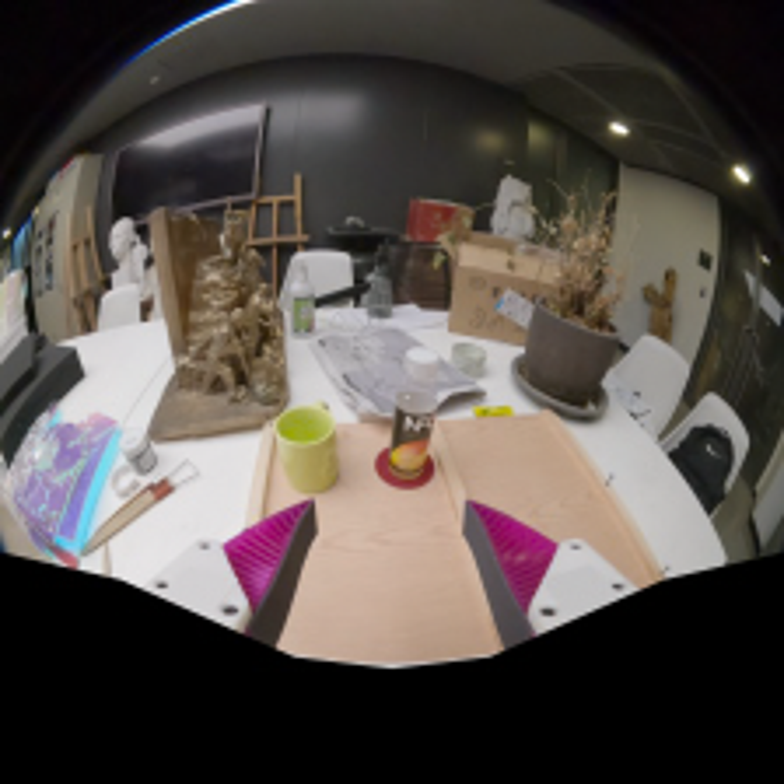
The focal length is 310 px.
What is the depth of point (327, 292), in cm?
165.9
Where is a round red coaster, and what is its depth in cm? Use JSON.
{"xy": [407, 481], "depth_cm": 42.8}
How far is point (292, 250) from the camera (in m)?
2.09
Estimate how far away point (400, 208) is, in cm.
212.2
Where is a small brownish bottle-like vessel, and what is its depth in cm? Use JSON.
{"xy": [411, 439], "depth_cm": 38.9}
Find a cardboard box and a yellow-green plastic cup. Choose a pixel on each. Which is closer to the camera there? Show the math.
Cardboard box: pixel (509, 281), depth: about 79.5 cm
Yellow-green plastic cup: pixel (309, 449), depth: about 34.7 cm
Depths: 34.7 < 79.5
Closer to the camera: yellow-green plastic cup
